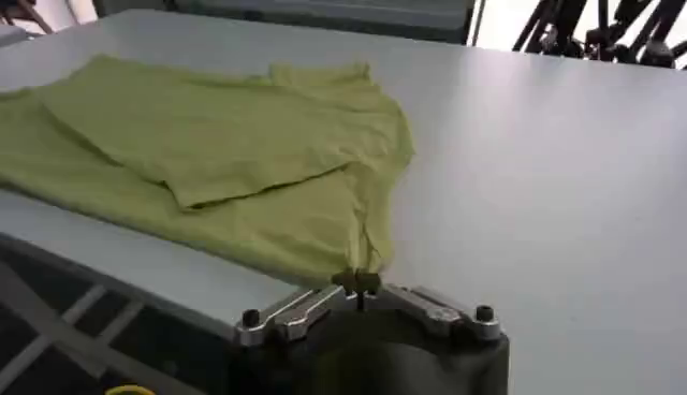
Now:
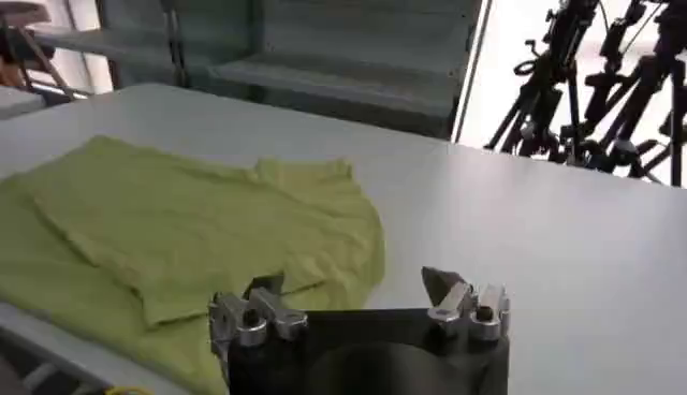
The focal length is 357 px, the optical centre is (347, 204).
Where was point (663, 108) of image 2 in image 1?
out of view
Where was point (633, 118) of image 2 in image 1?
[669, 18]
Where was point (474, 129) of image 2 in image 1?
[490, 42]
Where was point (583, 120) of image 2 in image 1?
[612, 23]
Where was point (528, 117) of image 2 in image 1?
[549, 26]
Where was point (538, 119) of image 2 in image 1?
[560, 27]
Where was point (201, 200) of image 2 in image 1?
[215, 105]
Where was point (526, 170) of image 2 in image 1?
[553, 63]
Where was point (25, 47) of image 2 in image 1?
out of view
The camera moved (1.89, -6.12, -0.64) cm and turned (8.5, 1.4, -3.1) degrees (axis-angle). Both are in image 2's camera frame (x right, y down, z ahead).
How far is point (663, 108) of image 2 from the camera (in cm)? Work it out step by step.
Match in image 1: out of view, so can't triangulate
Estimated depth ≈ 114.3 cm
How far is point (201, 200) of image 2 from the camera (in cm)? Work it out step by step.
Match in image 1: (215, 105)
Lens distortion: small
Corrected for the turn = (215, 105) rotated by (-8.5, -1.4, 3.1) degrees = (213, 153)
Shift in y = 153 - 200 = -47 px
Pixels from centre = 153 - 204 = -51 px
Depth = (focal length * move down - pixels from centre * move ahead) / shift = (357 * (-6.12) - (-51) * (-0.64)) / (-47) = (-2184.84 - 32.64) / (-47) = -2217.48 / (-47) = 47.2 cm
